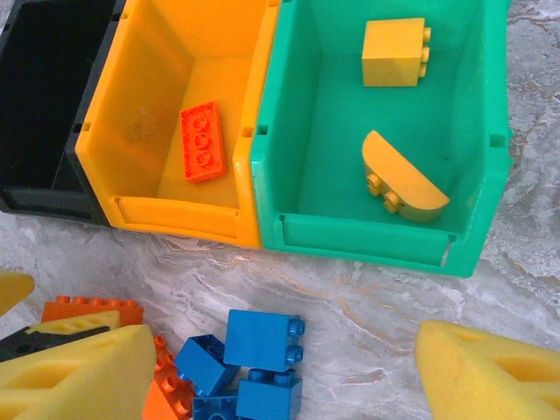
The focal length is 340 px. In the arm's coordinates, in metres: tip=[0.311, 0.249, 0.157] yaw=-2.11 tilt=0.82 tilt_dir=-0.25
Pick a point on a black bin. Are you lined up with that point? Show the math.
Black bin: at (44, 105)
Where the gripper would land if lowered straight down: (348, 332)
Error right in the image ≈ -0.252 m
Error up in the image ≈ 0.197 m
Image right, in the arm's axes = (cos(yaw), sin(yaw)) = (cos(-2.11), sin(-2.11)) = (-0.513, -0.858)
Image up, in the arm's axes = (-sin(yaw), cos(yaw)) = (0.858, -0.513)
Move = error right × image right + error up × image up = -0.252 × (-0.513, -0.858) + 0.197 × (0.858, -0.513) = (0.298, 0.115) m
Target = tip + move = (0.311, 0.249) + (0.298, 0.115) = (0.609, 0.364) m
Distance to move = √(0.298² + 0.115²) = 0.319 m
Lined up (within 0.02 m)? 0.319 ≥ 0.02, so no
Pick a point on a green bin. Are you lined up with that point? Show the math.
Green bin: at (350, 236)
Where the gripper would land if lowered straight down: (348, 332)
Error right in the image ≈ 0.011 m
Error up in the image ≈ 0.051 m
Image right, in the arm's axes = (cos(yaw), sin(yaw)) = (cos(-2.11), sin(-2.11)) = (-0.513, -0.858)
Image up, in the arm's axes = (-sin(yaw), cos(yaw)) = (0.858, -0.513)
Move = error right × image right + error up × image up = 0.011 × (-0.513, -0.858) + 0.051 × (0.858, -0.513) = (0.038, -0.036) m
Target = tip + move = (0.311, 0.249) + (0.038, -0.036) = (0.349, 0.213) m
Distance to move = √(0.038² + (-0.036)²) = 0.052 m
Lined up (within 0.02 m)? 0.052 ≥ 0.02, so no
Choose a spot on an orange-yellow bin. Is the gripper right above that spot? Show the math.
Orange-yellow bin: at (175, 219)
Where the gripper would land if lowered straight down: (348, 332)
Error right in the image ≈ -0.103 m
Error up in the image ≈ 0.073 m
Image right, in the arm's axes = (cos(yaw), sin(yaw)) = (cos(-2.11), sin(-2.11)) = (-0.513, -0.858)
Image up, in the arm's axes = (-sin(yaw), cos(yaw)) = (0.858, -0.513)
Move = error right × image right + error up × image up = -0.103 × (-0.513, -0.858) + 0.073 × (0.858, -0.513) = (0.115, 0.051) m
Target = tip + move = (0.311, 0.249) + (0.115, 0.051) = (0.426, 0.300) m
Distance to move = √(0.115² + 0.051²) = 0.126 m
Lined up (within 0.02 m)? 0.126 ≥ 0.02, so no
